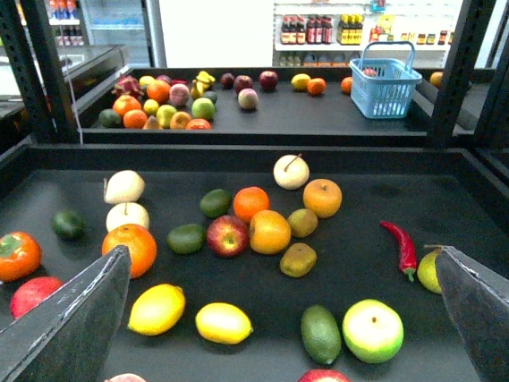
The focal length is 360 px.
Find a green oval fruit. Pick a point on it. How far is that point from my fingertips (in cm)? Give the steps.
Where the fingertips would meet: pixel (279, 259), depth: about 10.0 cm
Green oval fruit: pixel (186, 238), depth: about 69.0 cm
Ahead = object depth - fingertip depth = 69.0 - 10.0 = 59.0 cm
Right of the fingertips: about -13.4 cm
Down from the fingertips: about 9.1 cm
Straight-line distance = sqrt(ahead^2 + right^2 + down^2) = sqrt(59.0^2 + (-13.4)^2 + 9.1^2) = 61.2 cm
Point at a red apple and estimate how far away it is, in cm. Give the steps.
Position in the image: (226, 235)
Opposite edges: (207, 236), (248, 236)
Span in the image = 248 - 207 = 41 px
True span: about 7.9 cm
Distance = focal length * true span / span in the image = 360 * 7.9 / 41 = 69.4 cm
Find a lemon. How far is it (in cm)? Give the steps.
Position in the image: (158, 309)
Opposite edges: (134, 302), (179, 316)
Span in the image = sqrt((179 - 134)^2 + (316 - 302)^2) = 47 px
True span: about 7.2 cm
Distance = focal length * true span / span in the image = 360 * 7.2 / 47 = 55.1 cm
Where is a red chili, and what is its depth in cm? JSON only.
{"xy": [407, 251], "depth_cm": 67.0}
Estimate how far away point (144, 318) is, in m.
0.528
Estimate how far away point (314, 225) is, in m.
0.746
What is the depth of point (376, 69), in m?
1.599
